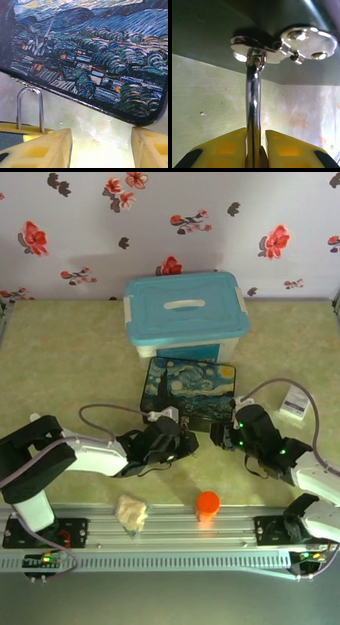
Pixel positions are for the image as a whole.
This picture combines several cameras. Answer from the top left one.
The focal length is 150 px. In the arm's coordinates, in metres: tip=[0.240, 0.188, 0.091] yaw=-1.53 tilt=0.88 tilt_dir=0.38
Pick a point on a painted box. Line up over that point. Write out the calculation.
Painted box: at (101, 47)
Going straight down, the gripper lands at: (129, 135)
Offset right in the image ~ 0.003 m
Offset up in the image ~ 0.058 m
Image right, in the arm's axes = (cos(yaw), sin(yaw)) = (cos(-1.53), sin(-1.53)) = (0.041, -0.999)
Image up, in the arm's axes = (-sin(yaw), cos(yaw)) = (0.999, 0.041)
Move = offset right * image right + offset up * image up = 0.003 * (0.041, -0.999) + 0.058 * (0.999, 0.041) = (0.058, -0.001) m
Target = tip + move = (0.240, 0.188) + (0.058, -0.001) = (0.298, 0.187) m
Distance to move = sqrt(0.058**2 + (-0.001)**2) = 0.058 m
Lined up before the move (within 0.02 m)? 0.058 >= 0.02, so no
